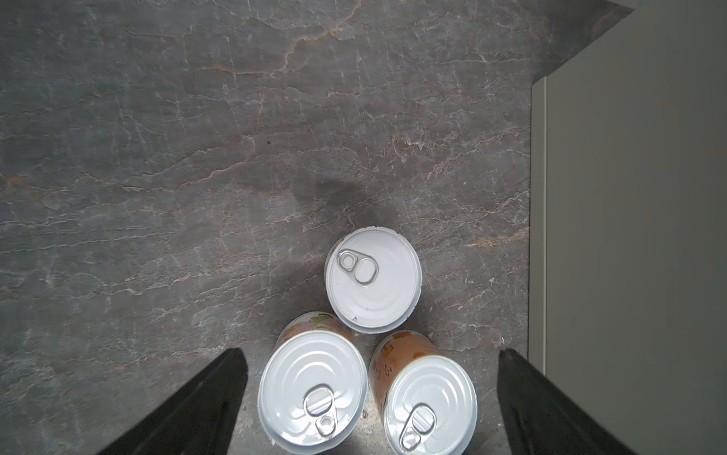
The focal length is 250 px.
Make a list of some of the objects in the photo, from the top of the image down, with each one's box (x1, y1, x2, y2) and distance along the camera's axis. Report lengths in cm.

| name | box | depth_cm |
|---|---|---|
| white tin can | [324, 227, 423, 334] | 19.7 |
| white tin can | [257, 312, 367, 455] | 17.9 |
| white tin can | [369, 331, 477, 455] | 19.3 |

